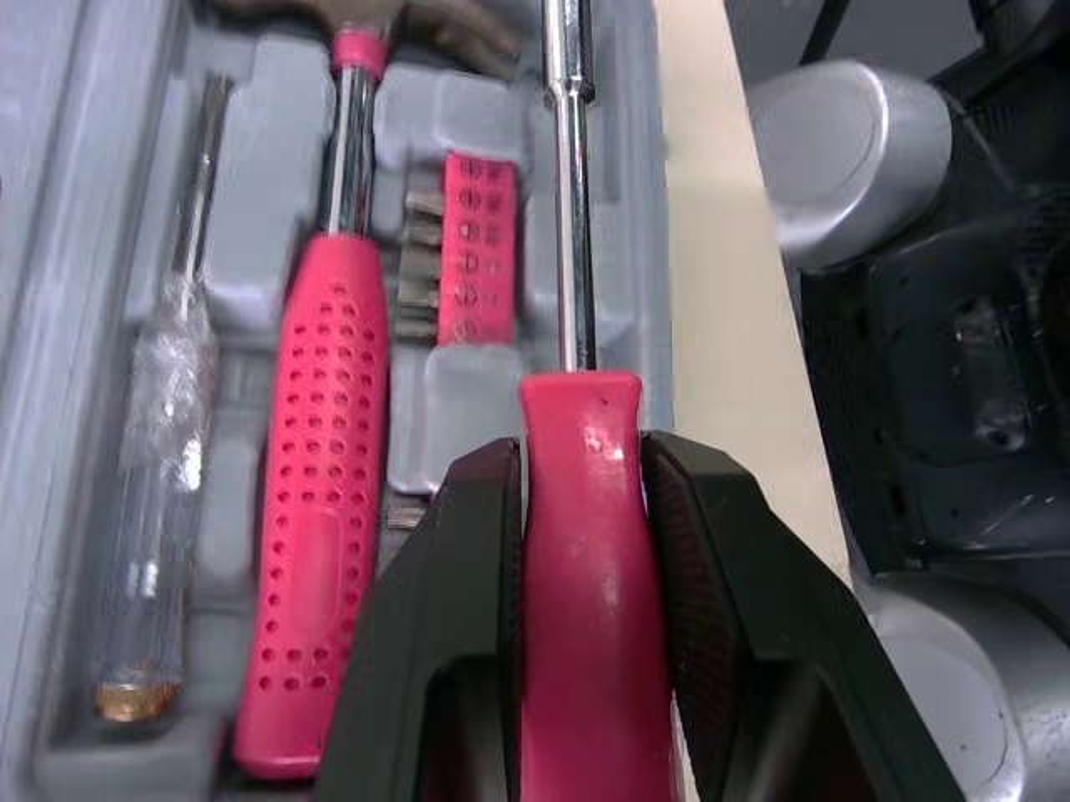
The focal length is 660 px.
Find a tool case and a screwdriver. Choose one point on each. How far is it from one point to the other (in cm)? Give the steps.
Tool case: pixel (102, 76), depth ≈ 13.2 cm
Screwdriver: pixel (176, 350), depth ≈ 11.9 cm
Gap across the image ≈ 6.1 cm
Depth gap = 13.2 − 11.9 = 1.3 cm
Straight-line distance = √(gap across the image² + depth gap²) = √(6.1² + 1.3²) = 6.2 cm
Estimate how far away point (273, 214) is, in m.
0.13
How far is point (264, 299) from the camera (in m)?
0.13
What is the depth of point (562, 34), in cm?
11.7
